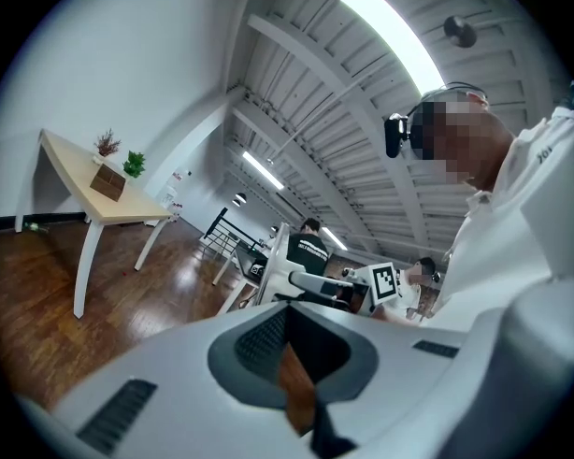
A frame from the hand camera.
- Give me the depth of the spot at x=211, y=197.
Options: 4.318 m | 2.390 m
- 4.318 m
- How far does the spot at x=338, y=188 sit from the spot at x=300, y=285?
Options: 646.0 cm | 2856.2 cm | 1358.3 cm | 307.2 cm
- 307.2 cm
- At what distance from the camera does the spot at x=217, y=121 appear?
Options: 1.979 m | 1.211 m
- 1.979 m
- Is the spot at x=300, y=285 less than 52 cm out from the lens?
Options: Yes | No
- Yes
